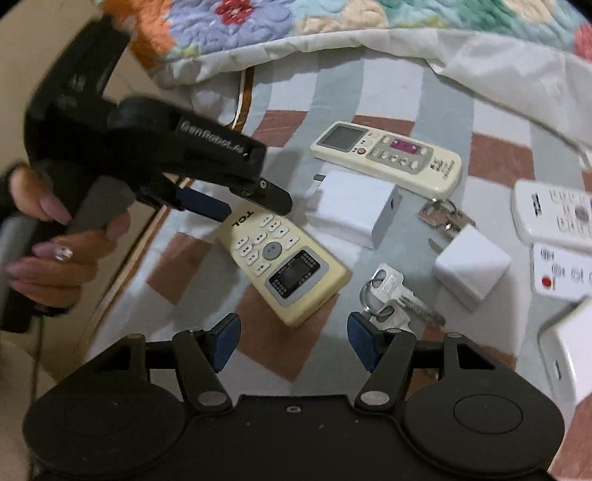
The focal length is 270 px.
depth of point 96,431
38 mm

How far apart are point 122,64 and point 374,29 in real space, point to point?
299 mm

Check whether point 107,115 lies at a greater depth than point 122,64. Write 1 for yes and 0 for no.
0

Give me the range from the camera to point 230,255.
248 mm

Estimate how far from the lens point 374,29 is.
214 mm

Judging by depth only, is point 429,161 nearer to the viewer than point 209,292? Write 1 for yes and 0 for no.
1

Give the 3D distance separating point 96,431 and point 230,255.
215 mm

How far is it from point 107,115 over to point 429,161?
224 mm

